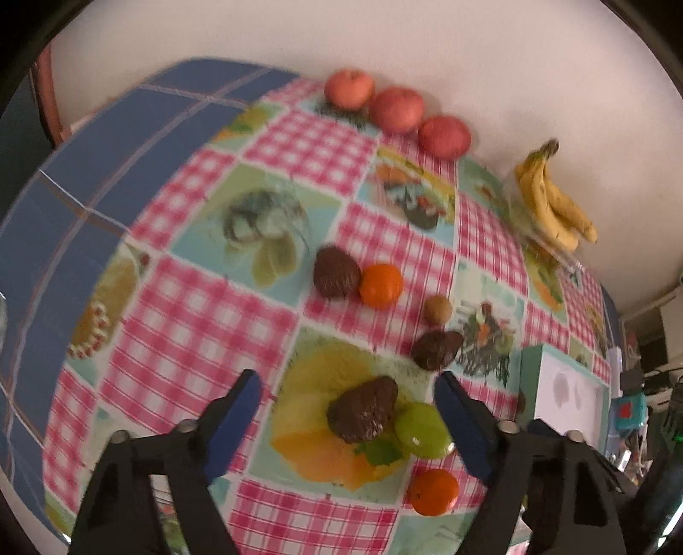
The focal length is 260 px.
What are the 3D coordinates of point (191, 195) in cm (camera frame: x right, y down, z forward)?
(-13.7, -9.3, 19.0)

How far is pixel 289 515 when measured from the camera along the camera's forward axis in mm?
132

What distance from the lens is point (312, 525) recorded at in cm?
13.3

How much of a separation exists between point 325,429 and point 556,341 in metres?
0.323

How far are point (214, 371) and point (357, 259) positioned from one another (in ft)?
0.463

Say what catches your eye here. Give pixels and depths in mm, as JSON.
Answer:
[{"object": "orange", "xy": [433, 490], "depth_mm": 139}, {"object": "green fruit", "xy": [421, 431], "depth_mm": 153}, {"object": "small brown fruit", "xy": [438, 310], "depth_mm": 205}, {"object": "dark brown fruit", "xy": [363, 410], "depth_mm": 149}]

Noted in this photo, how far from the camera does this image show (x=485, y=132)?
32.6 centimetres

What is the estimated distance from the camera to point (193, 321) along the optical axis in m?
0.160

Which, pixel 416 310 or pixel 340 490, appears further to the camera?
pixel 416 310

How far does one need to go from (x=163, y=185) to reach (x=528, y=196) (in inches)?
16.42

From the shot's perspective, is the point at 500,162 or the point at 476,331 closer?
the point at 476,331

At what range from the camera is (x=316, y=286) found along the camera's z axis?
0.183m

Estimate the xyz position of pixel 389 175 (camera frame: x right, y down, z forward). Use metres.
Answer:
(0.048, -0.139, 0.265)

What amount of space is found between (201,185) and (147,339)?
14.3 centimetres

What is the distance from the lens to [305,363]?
0.176m

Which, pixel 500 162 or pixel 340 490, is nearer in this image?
pixel 340 490

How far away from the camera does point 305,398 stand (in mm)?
168

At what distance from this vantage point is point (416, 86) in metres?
0.301
